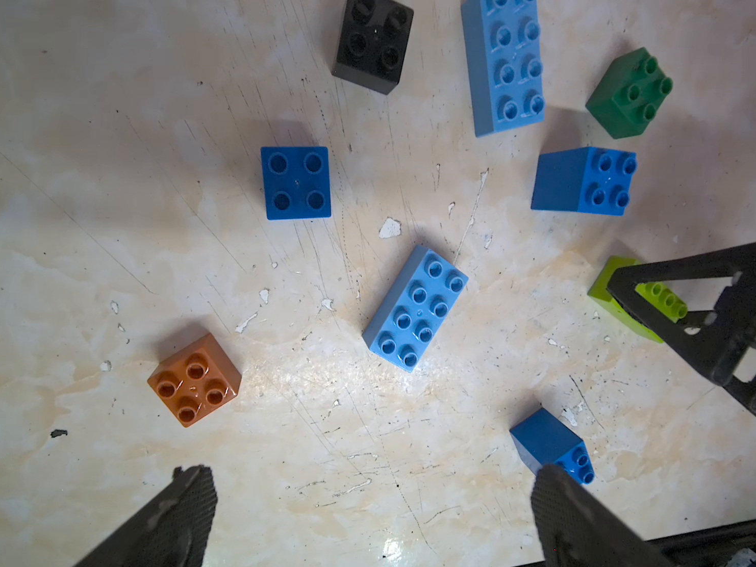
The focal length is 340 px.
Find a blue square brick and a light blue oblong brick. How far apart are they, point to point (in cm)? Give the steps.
Blue square brick: pixel (295, 182), depth ≈ 16.3 cm
Light blue oblong brick: pixel (416, 307), depth ≈ 19.4 cm
Difference across the image ≈ 8.4 cm
Depth difference = 19.4 - 16.3 = 3.1 cm
Distance = sqrt(difference across the image^2 + depth difference^2) = sqrt(8.4^2 + 3.1^2) = 9.0 cm
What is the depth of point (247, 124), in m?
0.169
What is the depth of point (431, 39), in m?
0.181
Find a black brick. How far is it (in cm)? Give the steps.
Pixel: (374, 46)
Edges: (340, 37), (405, 50)
Apparent size = sqrt((405 - 340)^2 + (50 - 37)^2) = 66 px
Physical size ≈ 3.1 cm
Distance = focal length * physical size / apparent size = 340 * 3.1 / 66 = 16.0 cm
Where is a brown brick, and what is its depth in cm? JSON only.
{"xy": [194, 378], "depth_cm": 16.9}
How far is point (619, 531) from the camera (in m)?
0.069
